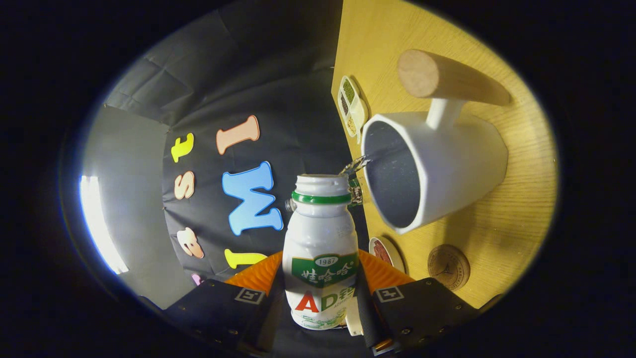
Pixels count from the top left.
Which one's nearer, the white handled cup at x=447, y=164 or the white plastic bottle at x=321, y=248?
Pretty sure it's the white handled cup.
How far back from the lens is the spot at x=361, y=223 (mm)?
Around 663 millimetres.
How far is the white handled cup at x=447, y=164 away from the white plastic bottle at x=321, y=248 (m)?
0.090 metres or so.
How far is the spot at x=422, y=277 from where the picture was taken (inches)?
Roughly 9.4 inches from the viewpoint.
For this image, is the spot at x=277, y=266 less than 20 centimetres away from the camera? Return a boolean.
true
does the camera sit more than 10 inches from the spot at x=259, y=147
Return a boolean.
true
